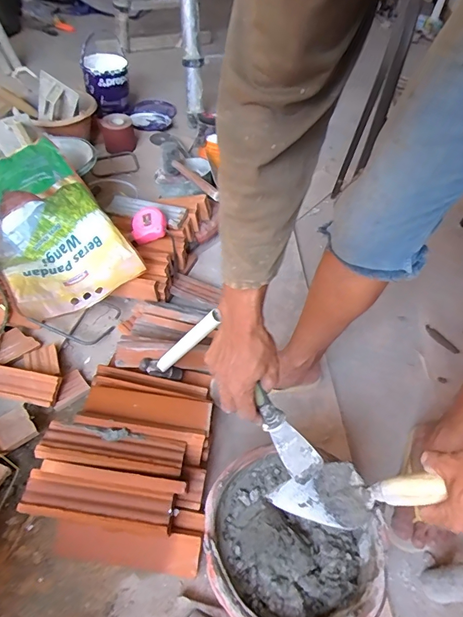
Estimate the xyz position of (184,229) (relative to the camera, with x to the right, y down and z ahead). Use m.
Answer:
(-0.124, -0.207, 1.021)

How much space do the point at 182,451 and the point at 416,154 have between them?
1.822 ft

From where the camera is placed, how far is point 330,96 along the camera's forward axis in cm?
33.6

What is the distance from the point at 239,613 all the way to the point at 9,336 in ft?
2.193

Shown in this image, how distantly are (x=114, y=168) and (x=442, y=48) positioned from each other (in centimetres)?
106.2

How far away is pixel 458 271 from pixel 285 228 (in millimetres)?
954

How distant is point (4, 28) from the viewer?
5.434ft

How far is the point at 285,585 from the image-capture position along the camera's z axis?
0.531m

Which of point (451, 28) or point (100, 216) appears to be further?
point (100, 216)

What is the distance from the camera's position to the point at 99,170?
1.239 m

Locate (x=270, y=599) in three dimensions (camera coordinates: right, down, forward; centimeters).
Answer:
(5.0, 37.9, 52.0)

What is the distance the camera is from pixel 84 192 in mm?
896

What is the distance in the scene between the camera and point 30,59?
1798 mm

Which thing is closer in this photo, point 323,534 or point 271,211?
point 271,211

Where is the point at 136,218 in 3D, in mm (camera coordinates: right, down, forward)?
(-238, -225, 972)

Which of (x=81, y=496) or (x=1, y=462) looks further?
(x=1, y=462)

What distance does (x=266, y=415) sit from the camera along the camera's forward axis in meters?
0.512

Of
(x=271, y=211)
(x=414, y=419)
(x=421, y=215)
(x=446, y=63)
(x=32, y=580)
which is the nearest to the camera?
(x=271, y=211)

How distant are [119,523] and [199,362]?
331 mm

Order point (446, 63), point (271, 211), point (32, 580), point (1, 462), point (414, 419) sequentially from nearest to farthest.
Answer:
point (271, 211) < point (446, 63) < point (32, 580) < point (1, 462) < point (414, 419)

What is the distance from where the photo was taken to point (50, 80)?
1061 mm

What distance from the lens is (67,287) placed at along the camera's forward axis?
2.831 ft

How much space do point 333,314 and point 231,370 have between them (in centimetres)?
31.0
